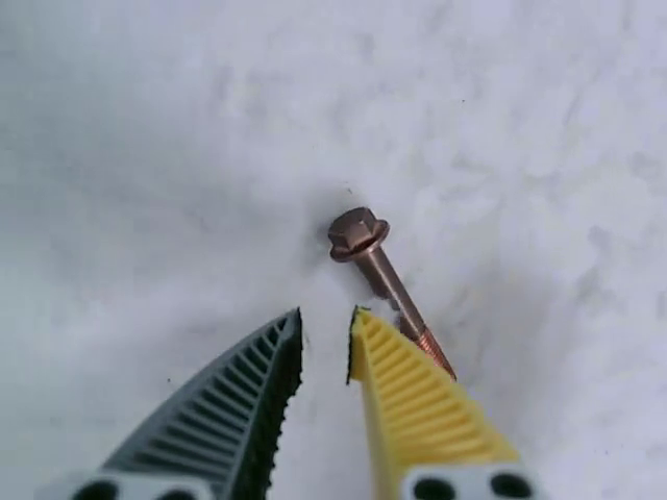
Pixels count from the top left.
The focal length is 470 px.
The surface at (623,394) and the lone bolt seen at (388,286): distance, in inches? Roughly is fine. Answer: 4 inches
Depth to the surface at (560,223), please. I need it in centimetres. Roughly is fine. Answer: 15 centimetres
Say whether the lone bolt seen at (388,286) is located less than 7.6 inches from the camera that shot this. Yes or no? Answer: Yes
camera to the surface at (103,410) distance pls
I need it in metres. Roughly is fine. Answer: 0.16 metres
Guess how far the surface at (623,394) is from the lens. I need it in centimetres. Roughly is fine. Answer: 18 centimetres
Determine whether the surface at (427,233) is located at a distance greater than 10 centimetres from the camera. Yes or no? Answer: Yes
